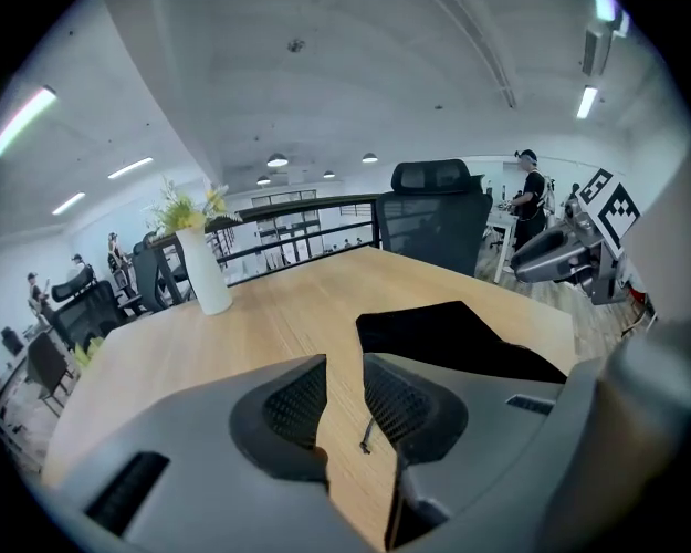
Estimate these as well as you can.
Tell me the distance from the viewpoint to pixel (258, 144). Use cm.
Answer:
328.0 cm
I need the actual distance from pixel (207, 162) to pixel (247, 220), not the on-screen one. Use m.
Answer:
3.040 m
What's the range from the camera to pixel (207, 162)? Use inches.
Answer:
86.2 in
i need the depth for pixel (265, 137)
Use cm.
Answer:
316.9 cm
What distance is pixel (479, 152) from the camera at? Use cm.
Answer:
308.5 cm
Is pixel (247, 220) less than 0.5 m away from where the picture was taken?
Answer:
no
